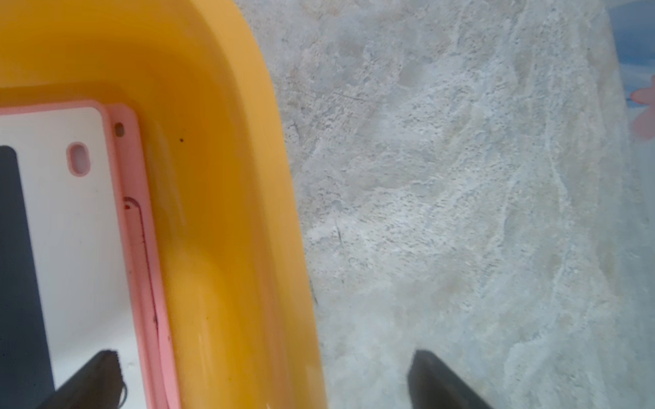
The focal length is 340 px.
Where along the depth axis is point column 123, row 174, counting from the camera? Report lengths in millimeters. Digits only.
110
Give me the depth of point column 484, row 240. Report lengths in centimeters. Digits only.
18.9
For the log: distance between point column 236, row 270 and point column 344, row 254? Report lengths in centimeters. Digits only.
5.4
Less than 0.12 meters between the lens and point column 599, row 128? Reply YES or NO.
NO
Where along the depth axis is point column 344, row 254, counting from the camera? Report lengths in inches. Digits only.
6.0
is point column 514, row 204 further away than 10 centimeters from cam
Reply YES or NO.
YES
